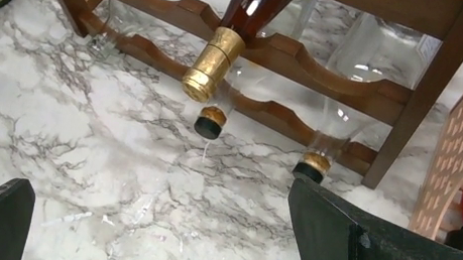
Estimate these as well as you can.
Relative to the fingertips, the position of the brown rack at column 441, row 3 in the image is higher.
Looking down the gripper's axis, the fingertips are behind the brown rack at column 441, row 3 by 12.7 centimetres.
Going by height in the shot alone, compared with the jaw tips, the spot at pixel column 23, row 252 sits lower.
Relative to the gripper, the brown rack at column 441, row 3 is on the right.
